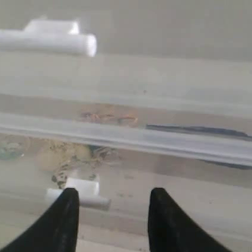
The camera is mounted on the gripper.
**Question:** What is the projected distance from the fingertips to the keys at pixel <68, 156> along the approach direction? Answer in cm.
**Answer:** 7.2 cm

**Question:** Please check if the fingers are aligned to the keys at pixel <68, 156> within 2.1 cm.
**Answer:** nope

